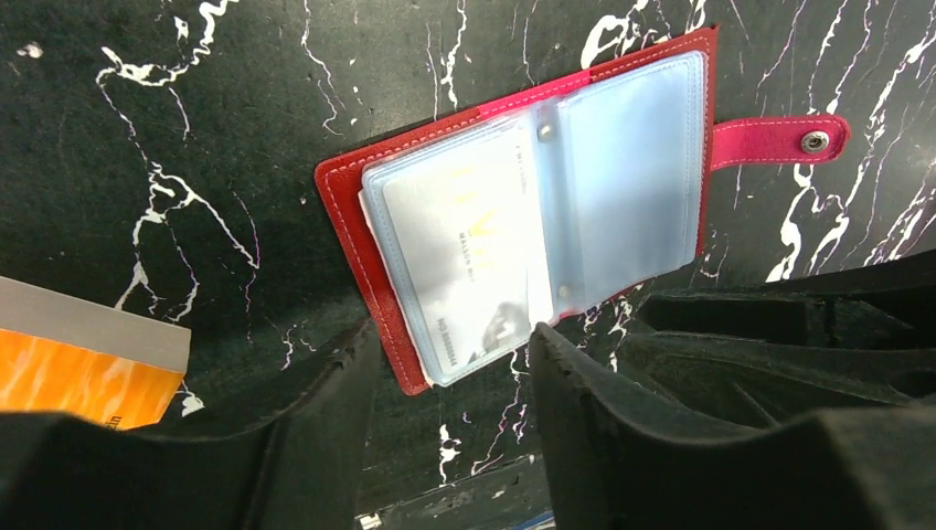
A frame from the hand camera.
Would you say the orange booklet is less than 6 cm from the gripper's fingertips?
No.
